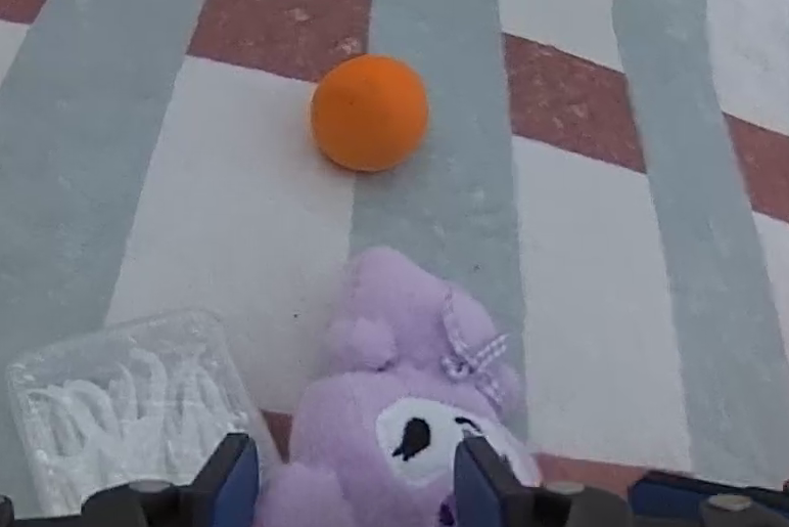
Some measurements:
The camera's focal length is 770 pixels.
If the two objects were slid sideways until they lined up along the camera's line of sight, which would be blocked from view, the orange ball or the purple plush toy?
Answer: The orange ball.
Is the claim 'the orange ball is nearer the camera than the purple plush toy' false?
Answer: Yes.
